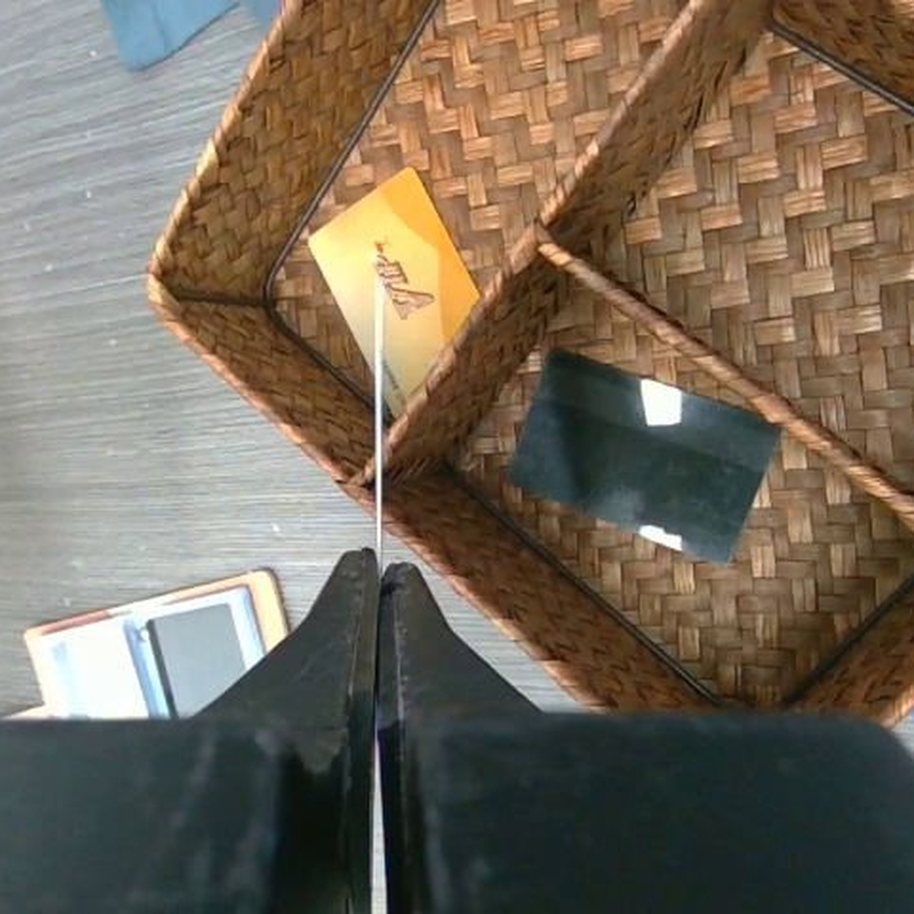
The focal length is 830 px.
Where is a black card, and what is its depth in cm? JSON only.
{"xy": [640, 452], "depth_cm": 29.6}
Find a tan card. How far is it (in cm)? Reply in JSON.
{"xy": [381, 248], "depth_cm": 32.6}
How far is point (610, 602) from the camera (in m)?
0.309
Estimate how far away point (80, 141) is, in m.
0.386
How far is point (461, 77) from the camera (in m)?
0.307
